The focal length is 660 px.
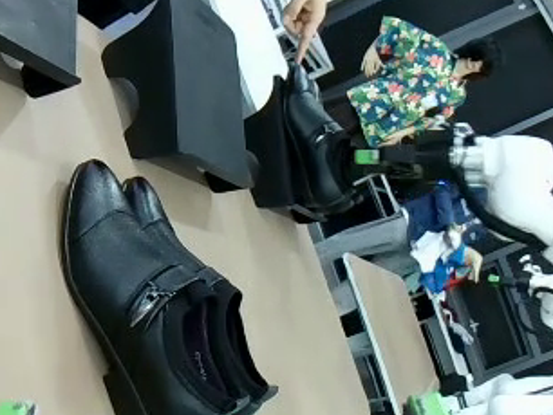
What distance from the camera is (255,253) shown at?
100.3cm

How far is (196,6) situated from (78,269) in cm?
44.9

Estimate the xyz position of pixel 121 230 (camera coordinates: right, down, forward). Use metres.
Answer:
(-0.134, 0.019, 0.558)

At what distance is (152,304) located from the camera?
0.515 meters

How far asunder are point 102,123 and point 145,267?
24.0 cm

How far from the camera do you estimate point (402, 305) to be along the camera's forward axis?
2849mm

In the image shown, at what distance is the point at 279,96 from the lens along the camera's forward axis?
3.892 ft

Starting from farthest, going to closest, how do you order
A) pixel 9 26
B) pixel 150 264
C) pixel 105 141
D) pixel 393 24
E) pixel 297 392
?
pixel 393 24 > pixel 297 392 > pixel 105 141 > pixel 150 264 > pixel 9 26

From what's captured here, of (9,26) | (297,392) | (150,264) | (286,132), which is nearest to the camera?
(9,26)

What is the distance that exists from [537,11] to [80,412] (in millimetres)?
4697

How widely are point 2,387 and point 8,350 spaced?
31 millimetres

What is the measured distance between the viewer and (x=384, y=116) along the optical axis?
3.474 m

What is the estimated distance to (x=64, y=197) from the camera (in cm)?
58.0

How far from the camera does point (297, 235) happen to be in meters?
1.263

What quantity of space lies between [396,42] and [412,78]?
31.2cm

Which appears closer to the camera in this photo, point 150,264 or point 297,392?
point 150,264

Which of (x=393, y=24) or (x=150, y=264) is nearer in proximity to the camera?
(x=150, y=264)

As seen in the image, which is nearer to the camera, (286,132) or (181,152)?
(181,152)

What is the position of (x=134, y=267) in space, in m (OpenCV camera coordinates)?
(-0.117, 0.050, 0.533)

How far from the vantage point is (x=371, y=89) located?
3.415 m

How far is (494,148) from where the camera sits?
1051mm

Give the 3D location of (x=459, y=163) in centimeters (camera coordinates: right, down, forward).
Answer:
(30.8, -7.5, 107.0)

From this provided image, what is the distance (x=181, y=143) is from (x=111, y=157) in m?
0.085
